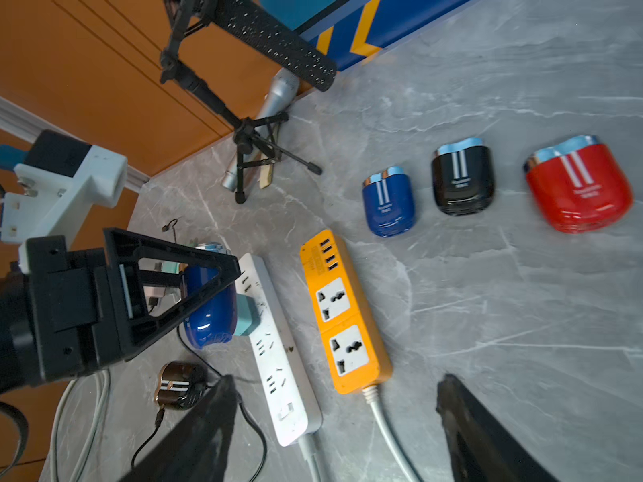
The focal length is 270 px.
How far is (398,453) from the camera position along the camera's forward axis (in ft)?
0.74

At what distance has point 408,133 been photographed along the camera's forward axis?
33.8 cm

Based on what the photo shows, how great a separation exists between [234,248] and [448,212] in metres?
0.34

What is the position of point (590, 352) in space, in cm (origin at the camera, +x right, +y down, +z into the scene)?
(19.4, 7.5, 18.3)

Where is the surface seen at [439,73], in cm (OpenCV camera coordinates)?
(15.6, -20.6, 34.3)

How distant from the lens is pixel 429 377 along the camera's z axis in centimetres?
23.6

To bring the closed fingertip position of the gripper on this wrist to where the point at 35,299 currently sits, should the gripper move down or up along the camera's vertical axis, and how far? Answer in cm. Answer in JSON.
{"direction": "up", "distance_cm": 2.4}

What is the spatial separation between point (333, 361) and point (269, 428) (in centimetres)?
12.3

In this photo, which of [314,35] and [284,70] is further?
[284,70]

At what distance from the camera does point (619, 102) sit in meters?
0.22

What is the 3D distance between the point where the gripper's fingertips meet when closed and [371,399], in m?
0.17

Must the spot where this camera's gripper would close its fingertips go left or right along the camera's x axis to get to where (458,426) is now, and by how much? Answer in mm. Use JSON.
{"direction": "right", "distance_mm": 35}

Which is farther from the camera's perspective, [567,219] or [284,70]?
[284,70]

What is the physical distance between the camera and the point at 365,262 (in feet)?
1.02

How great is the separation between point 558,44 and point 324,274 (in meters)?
0.34

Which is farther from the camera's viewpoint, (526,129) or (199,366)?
(199,366)

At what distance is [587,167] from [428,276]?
0.483 ft

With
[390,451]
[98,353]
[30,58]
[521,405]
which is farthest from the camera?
[30,58]

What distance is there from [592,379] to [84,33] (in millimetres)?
783

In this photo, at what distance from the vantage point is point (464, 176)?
0.24 m

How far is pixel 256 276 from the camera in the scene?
0.37 m

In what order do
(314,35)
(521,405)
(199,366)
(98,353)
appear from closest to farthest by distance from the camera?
(98,353)
(521,405)
(199,366)
(314,35)

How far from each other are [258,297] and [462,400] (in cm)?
30.1

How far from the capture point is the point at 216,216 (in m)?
0.52

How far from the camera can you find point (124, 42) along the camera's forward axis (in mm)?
486

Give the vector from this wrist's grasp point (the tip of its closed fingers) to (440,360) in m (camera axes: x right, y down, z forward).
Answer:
(0.099, 0.050, 0.139)

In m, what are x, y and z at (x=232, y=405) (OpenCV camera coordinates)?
(-0.030, 0.052, 0.095)
